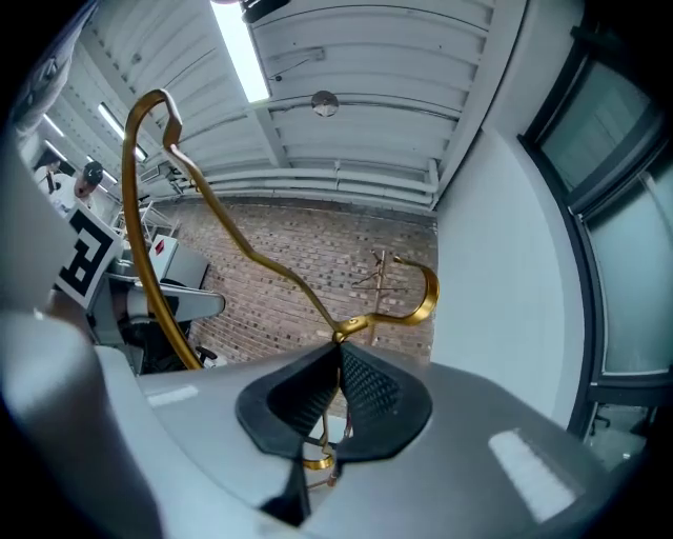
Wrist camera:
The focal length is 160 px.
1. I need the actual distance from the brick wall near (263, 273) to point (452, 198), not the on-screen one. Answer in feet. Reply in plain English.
Around 6.8 ft.
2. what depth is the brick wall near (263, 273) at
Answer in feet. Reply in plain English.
The depth is 5.2 ft.
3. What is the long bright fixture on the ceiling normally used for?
Lighting the room
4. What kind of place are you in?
You are indoors, in a workshop-like room with a brick wall and a white ceiling.
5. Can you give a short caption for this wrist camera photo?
Gripper holding a bent gold-colored metal piece
